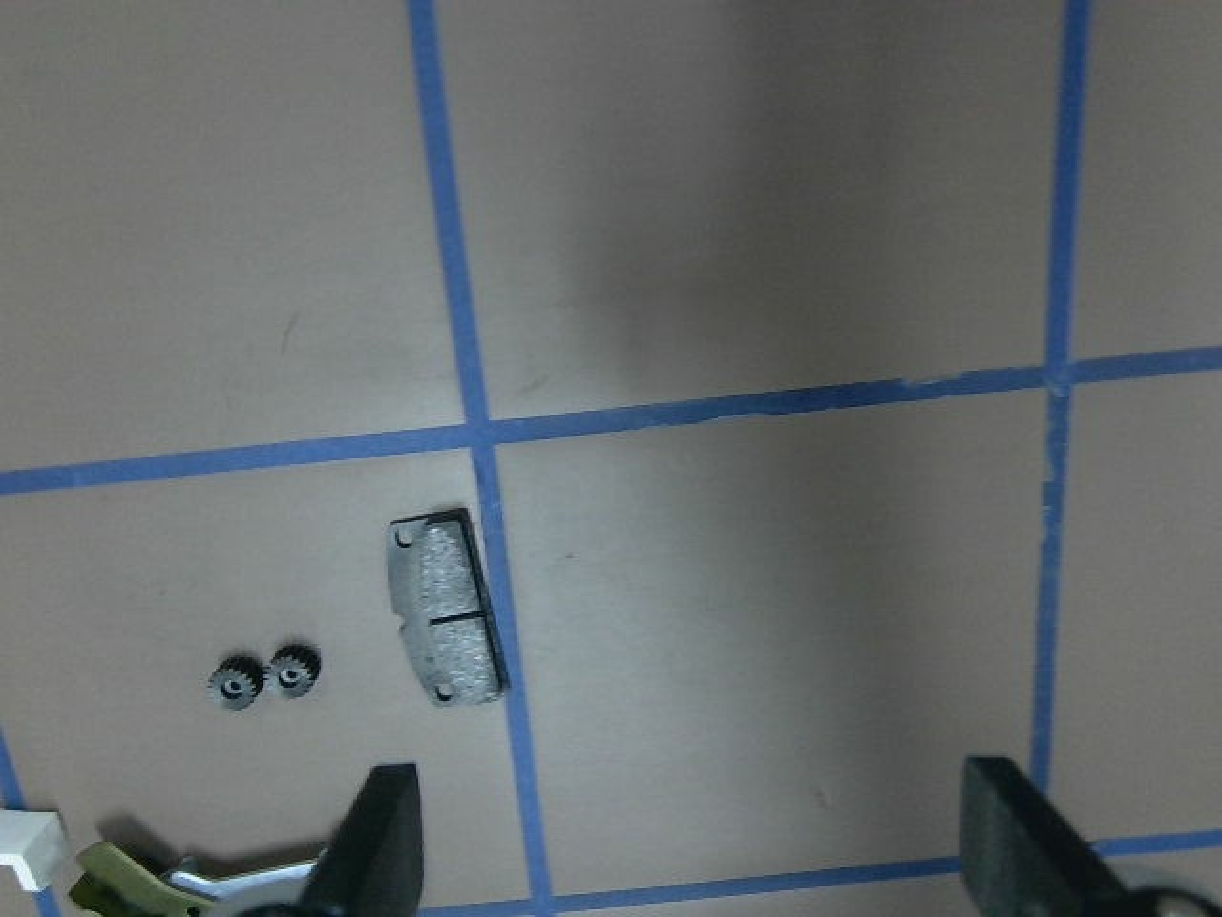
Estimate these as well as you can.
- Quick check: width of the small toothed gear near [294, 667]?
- 2.1 cm
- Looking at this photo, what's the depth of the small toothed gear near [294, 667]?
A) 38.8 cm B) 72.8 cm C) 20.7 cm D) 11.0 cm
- A)
